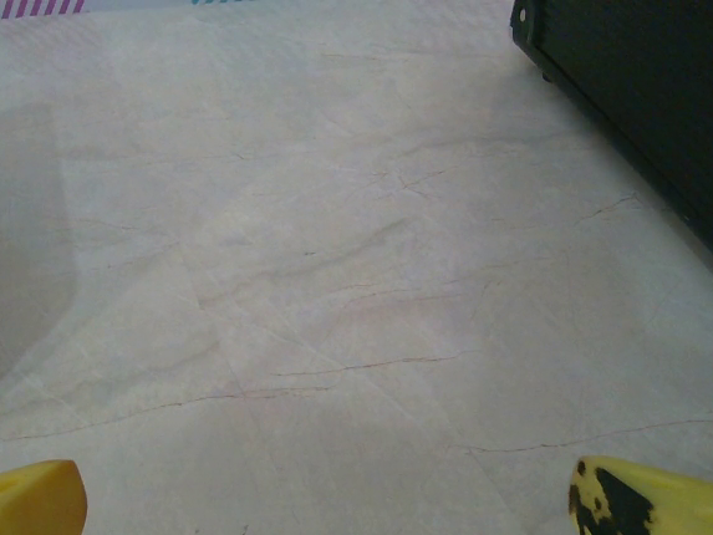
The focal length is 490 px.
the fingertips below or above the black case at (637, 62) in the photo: Below.
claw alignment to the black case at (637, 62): Right by 4.8 in, then up by 2.8 in.
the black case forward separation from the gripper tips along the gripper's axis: 5.7 in.
